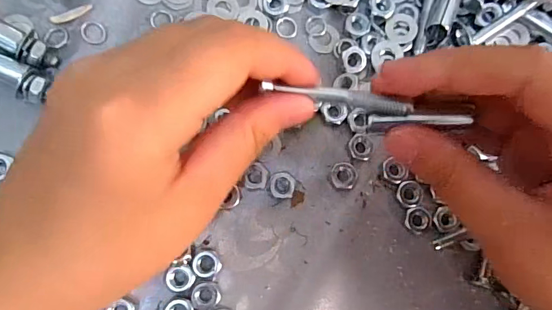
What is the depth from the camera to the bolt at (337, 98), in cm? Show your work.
Edges: (263, 81), (412, 112)
Real size across the line of sight ≈ 5.5 cm
Size in the image = √((412 - 263)² + (112 - 81)²) = 152 px
Focal length ≈ 430 px
Distance = focal length · real size / size in the image = 430 · 5.5 / 152 = 15.6 cm
